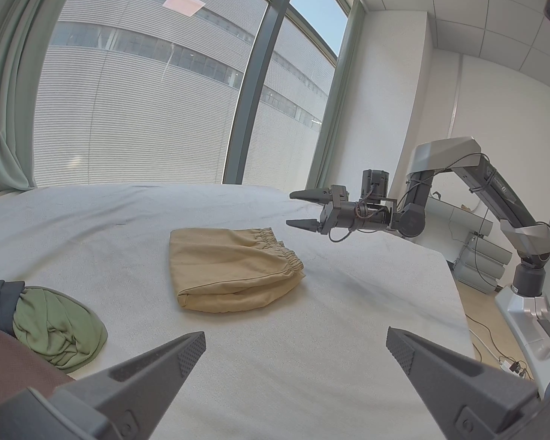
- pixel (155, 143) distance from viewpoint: 107 centimeters
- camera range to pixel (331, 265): 50 centimeters
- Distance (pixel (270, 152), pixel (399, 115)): 137 centimeters
